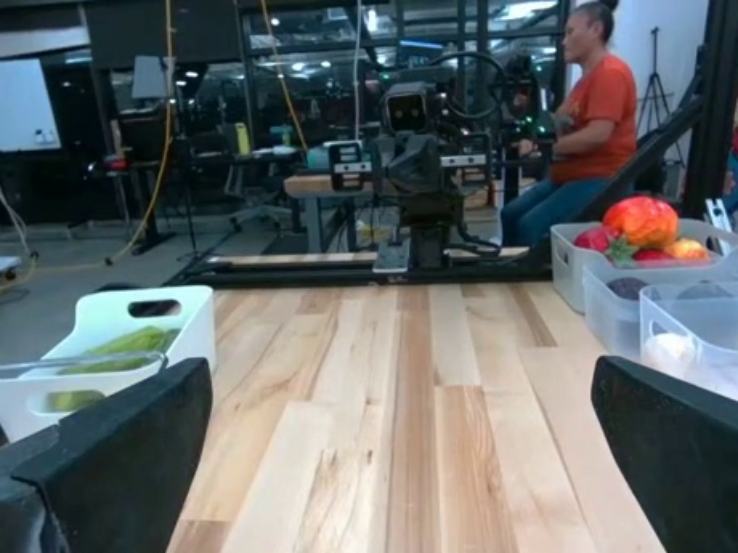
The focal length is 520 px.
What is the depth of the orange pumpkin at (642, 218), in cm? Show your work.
True size ≈ 6.0 cm
Opposite edges: (634, 245), (650, 197)
Size in pixels = √((650 − 634)² + (245 − 197)²) = 51 px
Depth = focal length × true size / size in pixels = 520 × 6.0 / 51 = 61.2 cm
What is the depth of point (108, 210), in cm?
445.0
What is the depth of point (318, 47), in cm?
393.9
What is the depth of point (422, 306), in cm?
67.8
